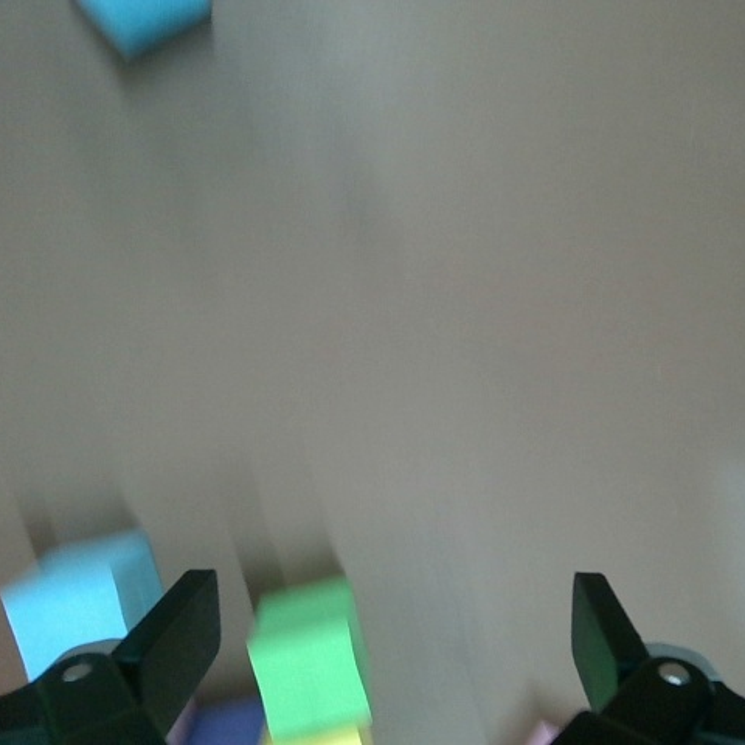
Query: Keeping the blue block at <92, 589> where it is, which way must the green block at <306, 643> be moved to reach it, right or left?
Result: left
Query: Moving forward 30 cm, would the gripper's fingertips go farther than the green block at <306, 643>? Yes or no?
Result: yes
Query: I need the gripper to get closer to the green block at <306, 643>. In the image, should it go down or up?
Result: down
